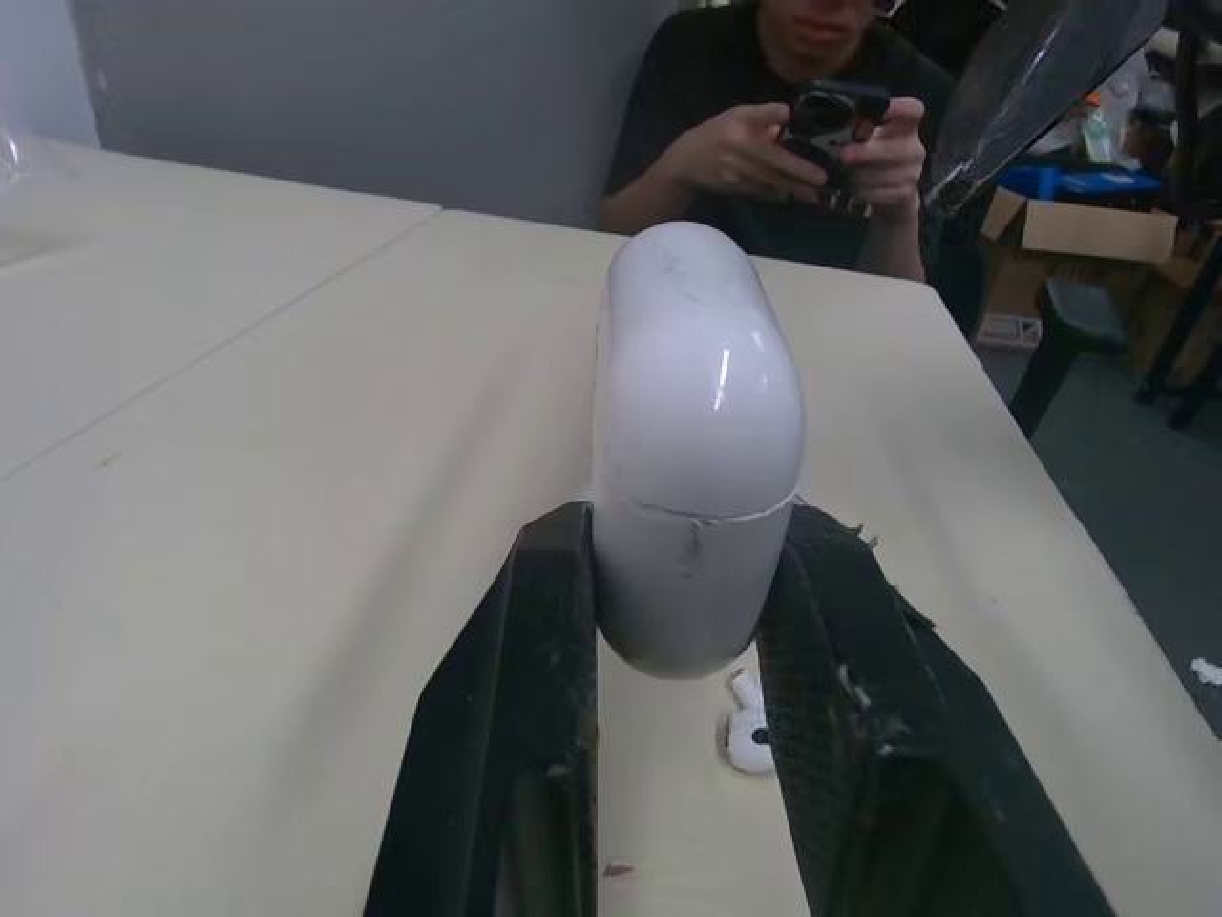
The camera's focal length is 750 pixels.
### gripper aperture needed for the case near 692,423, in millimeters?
Around 20 mm, I'd say.

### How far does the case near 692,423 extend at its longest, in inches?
Probably 2.2 in.

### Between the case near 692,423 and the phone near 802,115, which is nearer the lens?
The case is the nearer one.

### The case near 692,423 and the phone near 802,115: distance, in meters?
Somewhere around 0.589 m.

